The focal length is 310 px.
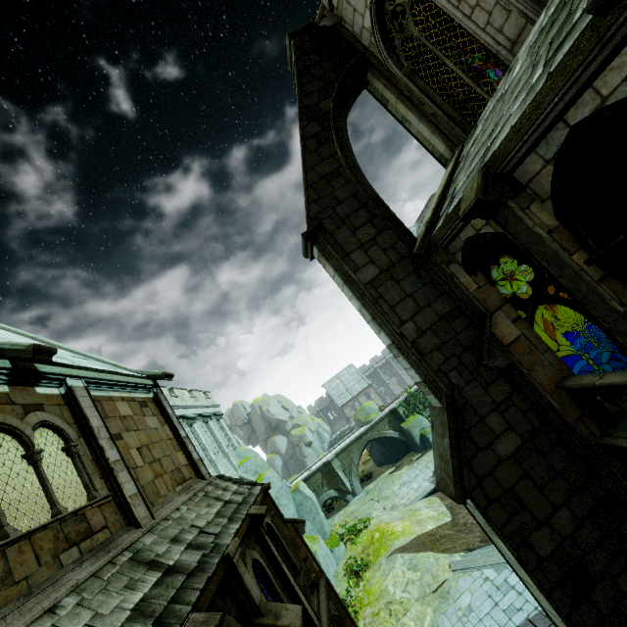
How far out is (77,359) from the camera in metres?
10.2

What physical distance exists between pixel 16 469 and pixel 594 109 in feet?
33.4

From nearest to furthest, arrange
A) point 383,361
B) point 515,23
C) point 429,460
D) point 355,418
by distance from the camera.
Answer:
point 515,23 → point 429,460 → point 355,418 → point 383,361

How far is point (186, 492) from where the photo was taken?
9.28 m

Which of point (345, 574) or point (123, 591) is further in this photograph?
point (345, 574)

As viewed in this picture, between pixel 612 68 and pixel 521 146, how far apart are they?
1.21 m

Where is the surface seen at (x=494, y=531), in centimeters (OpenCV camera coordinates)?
(352, 424, 610)

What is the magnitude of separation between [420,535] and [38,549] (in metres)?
21.2

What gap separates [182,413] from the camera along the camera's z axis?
20.0 meters

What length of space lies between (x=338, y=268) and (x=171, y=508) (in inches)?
285

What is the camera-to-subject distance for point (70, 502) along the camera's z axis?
423 inches

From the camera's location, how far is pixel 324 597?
9.65 metres

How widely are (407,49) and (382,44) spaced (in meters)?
0.80

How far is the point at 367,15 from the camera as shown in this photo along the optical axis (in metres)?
8.95

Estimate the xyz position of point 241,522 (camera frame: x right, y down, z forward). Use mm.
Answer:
(-1859, 5400, 8094)

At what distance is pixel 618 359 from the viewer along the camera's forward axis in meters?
8.29

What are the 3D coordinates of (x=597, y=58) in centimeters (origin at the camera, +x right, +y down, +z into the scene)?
(311, -280, 344)

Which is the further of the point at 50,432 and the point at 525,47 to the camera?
the point at 50,432

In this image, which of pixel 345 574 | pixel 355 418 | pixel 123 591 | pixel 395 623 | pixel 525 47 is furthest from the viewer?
pixel 355 418

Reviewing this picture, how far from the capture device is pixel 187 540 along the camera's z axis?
6680 millimetres

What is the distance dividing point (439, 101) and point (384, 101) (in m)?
1.85

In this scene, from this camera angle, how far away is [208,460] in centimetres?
1970
